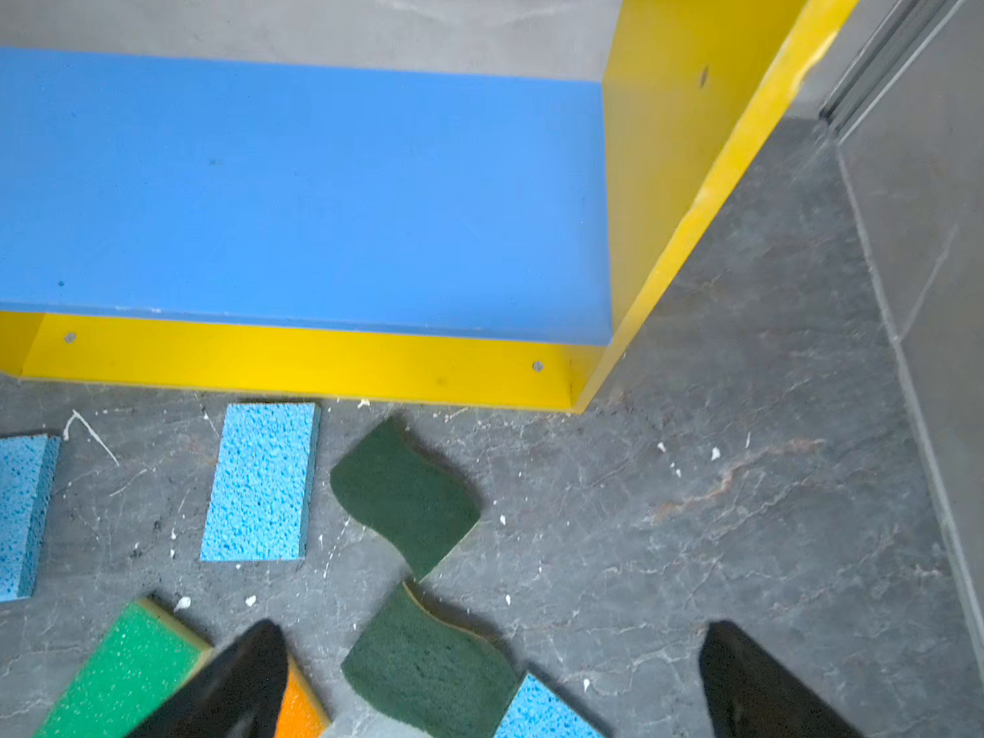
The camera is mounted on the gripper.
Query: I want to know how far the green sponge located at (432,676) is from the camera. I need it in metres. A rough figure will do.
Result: 0.31m
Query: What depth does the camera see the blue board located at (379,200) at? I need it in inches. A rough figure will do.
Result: 12in
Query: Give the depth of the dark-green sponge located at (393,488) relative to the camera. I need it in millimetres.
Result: 355mm
